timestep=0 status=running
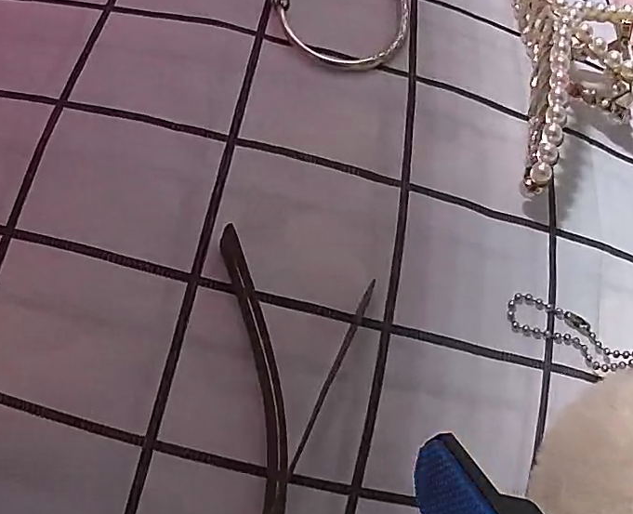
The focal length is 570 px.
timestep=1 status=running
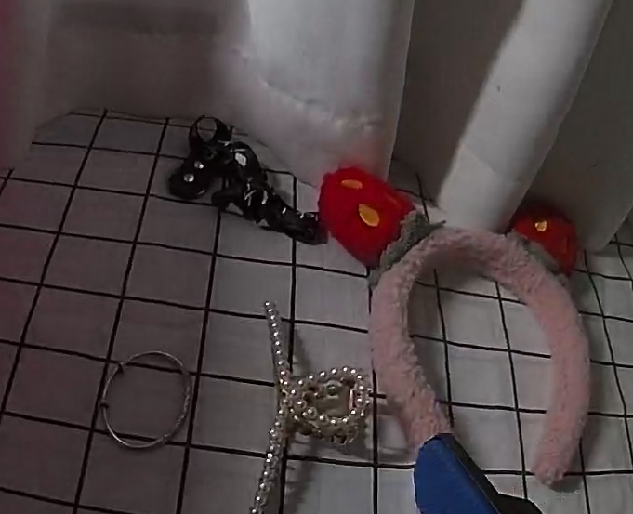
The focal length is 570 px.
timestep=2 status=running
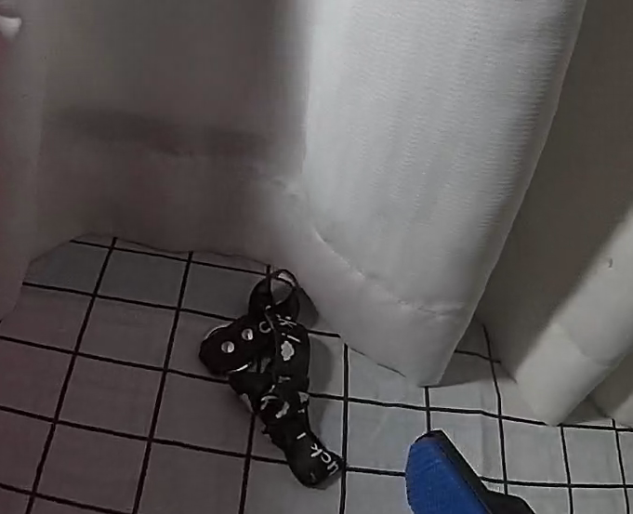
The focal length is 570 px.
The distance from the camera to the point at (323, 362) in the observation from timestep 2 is 0.302 meters.
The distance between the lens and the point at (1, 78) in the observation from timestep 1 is 0.284 meters.
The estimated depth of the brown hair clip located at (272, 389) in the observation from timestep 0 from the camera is 0.122 meters.
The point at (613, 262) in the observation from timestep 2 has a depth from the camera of 0.235 meters.
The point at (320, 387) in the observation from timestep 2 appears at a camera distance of 0.291 meters.
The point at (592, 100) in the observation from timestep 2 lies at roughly 0.221 meters from the camera.
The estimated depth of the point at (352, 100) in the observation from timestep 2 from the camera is 0.210 meters.
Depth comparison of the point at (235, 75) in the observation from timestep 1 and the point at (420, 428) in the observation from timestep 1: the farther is the point at (235, 75) in the observation from timestep 1.
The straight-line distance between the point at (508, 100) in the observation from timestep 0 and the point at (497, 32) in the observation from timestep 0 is 0.030 meters.
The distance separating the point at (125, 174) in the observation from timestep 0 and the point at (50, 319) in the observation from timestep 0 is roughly 0.040 meters.
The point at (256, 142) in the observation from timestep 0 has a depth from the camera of 0.144 meters.
